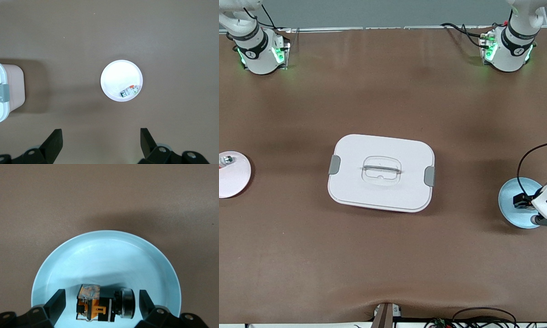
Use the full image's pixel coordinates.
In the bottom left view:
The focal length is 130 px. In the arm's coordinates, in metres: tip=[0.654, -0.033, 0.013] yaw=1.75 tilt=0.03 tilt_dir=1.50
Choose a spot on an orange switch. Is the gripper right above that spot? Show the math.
Orange switch: pixel (102, 304)
Going straight down, the gripper lands at: (102, 297)
Offset right in the image ≈ 0.001 m
Offset up in the image ≈ -0.001 m
Image right, in the arm's axes = (cos(yaw), sin(yaw)) = (cos(1.75), sin(1.75)) = (-0.178, 0.984)
Image up, in the arm's axes = (-sin(yaw), cos(yaw)) = (-0.984, -0.178)
Move = offset right · image right + offset up · image up = 0.001 · (-0.178, 0.984) + (-0.001) · (-0.984, -0.178) = (0.001, 0.001) m
Goal = tip + move = (0.654, -0.033) + (0.001, 0.001) = (0.655, -0.032) m
Distance to move = √(0.001² + 0.001²) = 0.001 m
Lined up (within 0.02 m)? 0.001 < 0.02, so yes
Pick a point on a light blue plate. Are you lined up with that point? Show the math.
Light blue plate: pixel (102, 249)
Going straight down, the gripper lands at: (102, 297)
Offset right in the image ≈ 0.002 m
Offset up in the image ≈ 0.058 m
Image right, in the arm's axes = (cos(yaw), sin(yaw)) = (cos(1.75), sin(1.75)) = (-0.178, 0.984)
Image up, in the arm's axes = (-sin(yaw), cos(yaw)) = (-0.984, -0.178)
Move = offset right · image right + offset up · image up = 0.002 · (-0.178, 0.984) + 0.058 · (-0.984, -0.178) = (-0.057, -0.008) m
Goal = tip + move = (0.654, -0.033) + (-0.057, -0.008) = (0.597, -0.041) m
Distance to move = √((-0.057)² + (-0.008)²) = 0.058 m
Lined up (within 0.02 m)? 0.058 ≥ 0.02, so no
